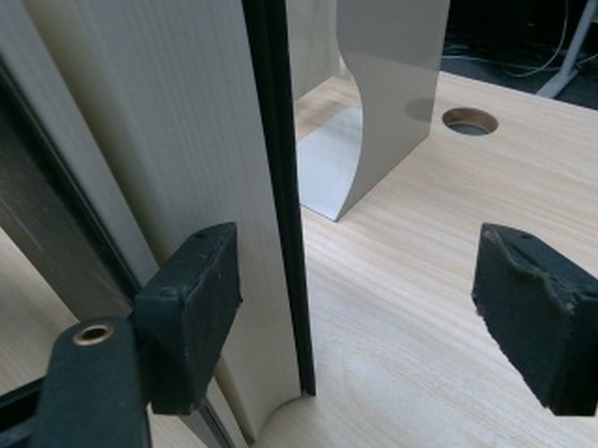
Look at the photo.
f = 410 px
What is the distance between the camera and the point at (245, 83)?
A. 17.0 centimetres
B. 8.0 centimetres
B. 8.0 centimetres

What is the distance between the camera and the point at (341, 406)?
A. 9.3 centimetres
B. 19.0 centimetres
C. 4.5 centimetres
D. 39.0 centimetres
B. 19.0 centimetres

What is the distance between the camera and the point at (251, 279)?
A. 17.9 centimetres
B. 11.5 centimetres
B. 11.5 centimetres

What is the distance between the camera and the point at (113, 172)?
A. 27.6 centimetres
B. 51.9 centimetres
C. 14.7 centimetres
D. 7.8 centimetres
D. 7.8 centimetres

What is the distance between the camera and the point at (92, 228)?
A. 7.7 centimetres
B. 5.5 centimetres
A. 7.7 centimetres

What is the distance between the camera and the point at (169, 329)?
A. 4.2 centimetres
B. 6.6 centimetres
B. 6.6 centimetres

